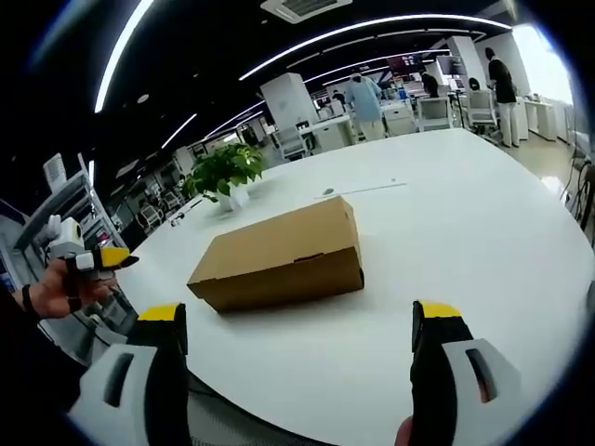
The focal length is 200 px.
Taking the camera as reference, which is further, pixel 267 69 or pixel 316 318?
pixel 267 69

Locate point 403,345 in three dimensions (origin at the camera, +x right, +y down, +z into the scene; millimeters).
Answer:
(127, 151, 175)

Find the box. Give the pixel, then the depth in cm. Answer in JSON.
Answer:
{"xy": [283, 255], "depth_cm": 27.0}

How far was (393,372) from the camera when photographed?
0.497ft

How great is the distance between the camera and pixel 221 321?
32.2 cm

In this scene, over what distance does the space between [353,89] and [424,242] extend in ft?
8.609

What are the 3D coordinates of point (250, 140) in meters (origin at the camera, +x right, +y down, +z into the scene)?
(-1.568, -2.587, 5.929)

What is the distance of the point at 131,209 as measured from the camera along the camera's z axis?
15.301 ft

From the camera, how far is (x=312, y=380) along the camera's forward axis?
0.181m

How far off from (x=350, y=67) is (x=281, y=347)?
676.7 centimetres

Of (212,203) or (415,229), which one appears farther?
(212,203)

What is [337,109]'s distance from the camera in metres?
4.650

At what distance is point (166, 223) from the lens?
4.697ft

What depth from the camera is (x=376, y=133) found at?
96.46 inches

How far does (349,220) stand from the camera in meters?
0.286

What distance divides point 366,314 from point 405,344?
0.074 meters

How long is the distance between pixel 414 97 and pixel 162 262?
3.312 metres

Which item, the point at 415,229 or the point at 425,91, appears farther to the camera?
the point at 425,91
